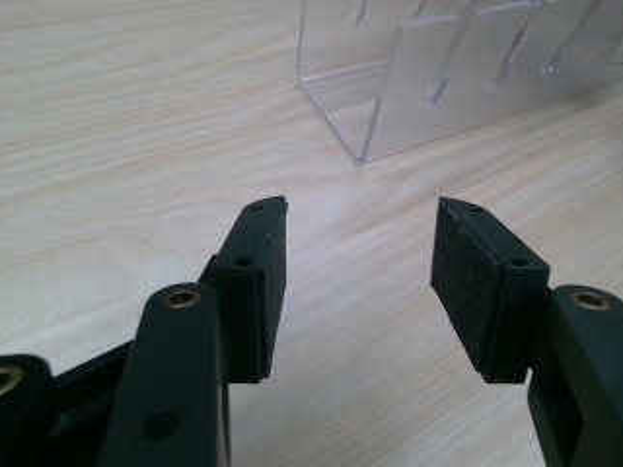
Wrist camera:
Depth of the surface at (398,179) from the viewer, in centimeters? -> It's 19.1 centimeters away.
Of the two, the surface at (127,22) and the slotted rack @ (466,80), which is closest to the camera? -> The nearer one is the slotted rack @ (466,80).
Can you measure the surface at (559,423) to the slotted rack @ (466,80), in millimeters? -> Just about 151 millimeters.
